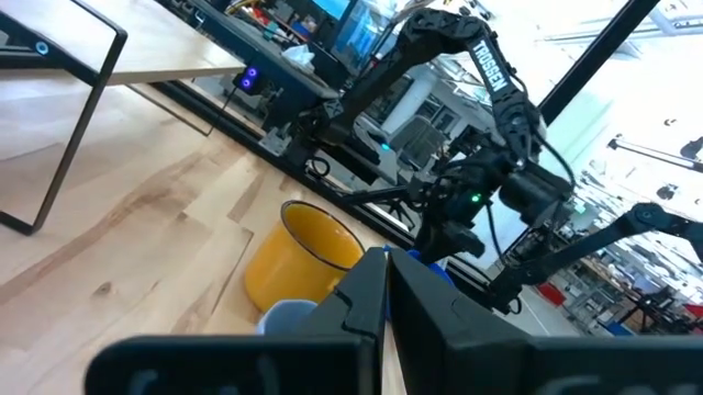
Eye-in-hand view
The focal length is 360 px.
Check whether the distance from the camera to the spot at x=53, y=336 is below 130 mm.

nope

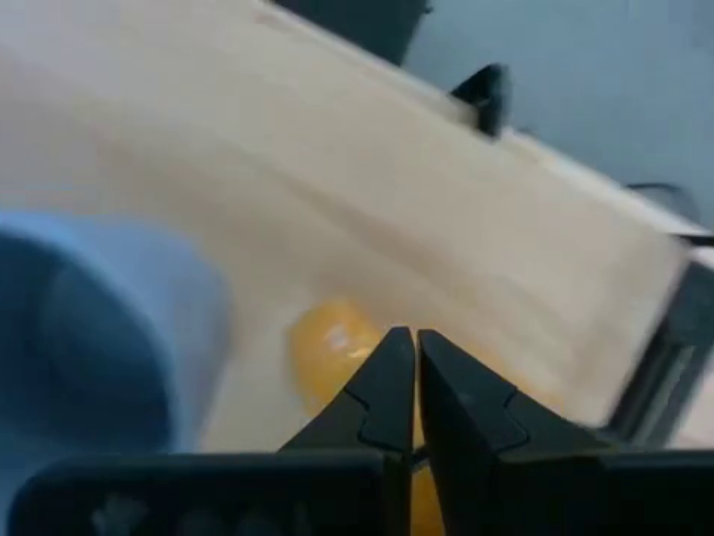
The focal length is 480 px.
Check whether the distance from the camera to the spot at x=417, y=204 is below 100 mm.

nope

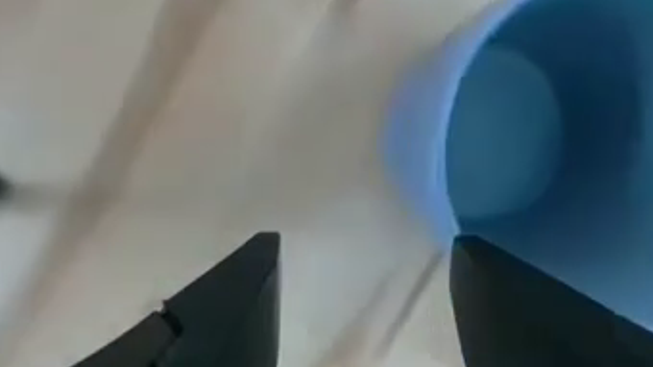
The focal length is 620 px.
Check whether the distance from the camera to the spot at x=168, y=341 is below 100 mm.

yep

